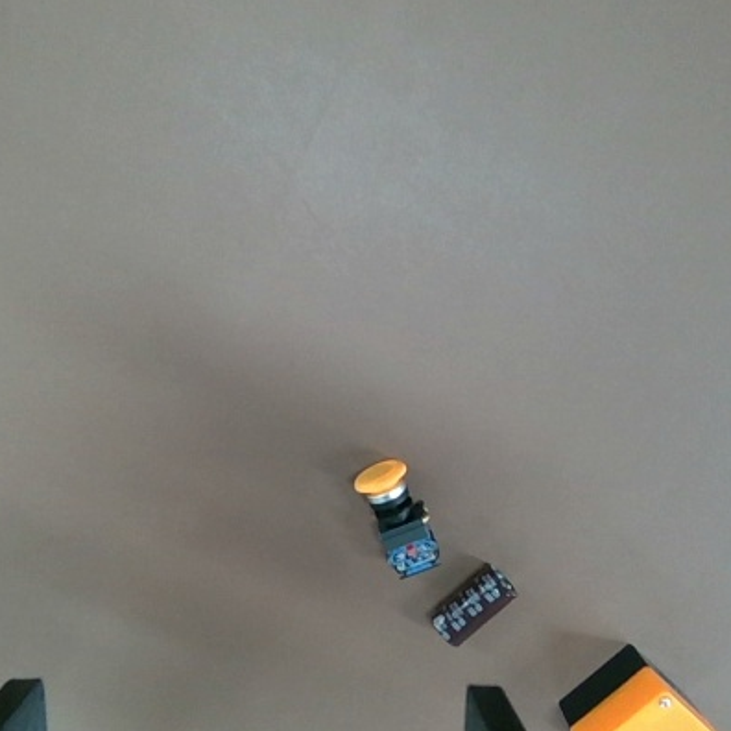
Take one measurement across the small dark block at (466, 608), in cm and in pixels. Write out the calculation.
Actual span ≈ 6.2 cm
Edges: (440, 632), (504, 576)
Span in the image = √((504 - 440)² + (632 - 576)²) = 85 px
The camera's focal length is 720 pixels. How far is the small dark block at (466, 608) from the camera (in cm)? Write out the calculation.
Distance from the camera = focal length × actual span / span in the image = 720 × 6.2 / 85 = 52.5 cm
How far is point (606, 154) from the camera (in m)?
0.459
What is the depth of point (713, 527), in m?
0.523
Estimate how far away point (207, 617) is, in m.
0.559
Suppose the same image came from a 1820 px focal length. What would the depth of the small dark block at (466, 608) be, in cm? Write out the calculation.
Distance from the camera = focal length × actual span / span in the image = 1820 × 6.2 / 85 = 132.8 cm
